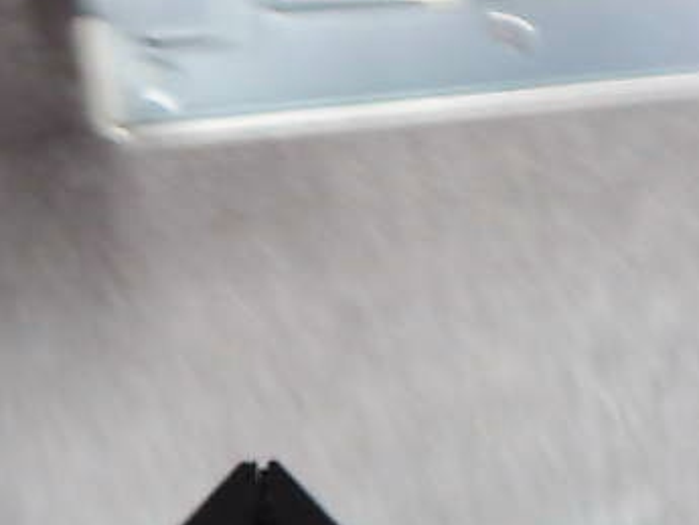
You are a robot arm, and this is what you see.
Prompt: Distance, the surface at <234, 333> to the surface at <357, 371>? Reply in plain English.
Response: The Euclidean distance from the surface at <234, 333> to the surface at <357, 371> measures 3.5 cm.

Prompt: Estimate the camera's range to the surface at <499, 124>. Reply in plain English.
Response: Relative to the camera, the surface at <499, 124> sits at a depth of 25.0 cm.

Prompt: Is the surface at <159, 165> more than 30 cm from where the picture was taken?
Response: no

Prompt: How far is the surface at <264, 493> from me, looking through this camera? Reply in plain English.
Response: The distance between the lens and the surface at <264, 493> is 11.6 cm.

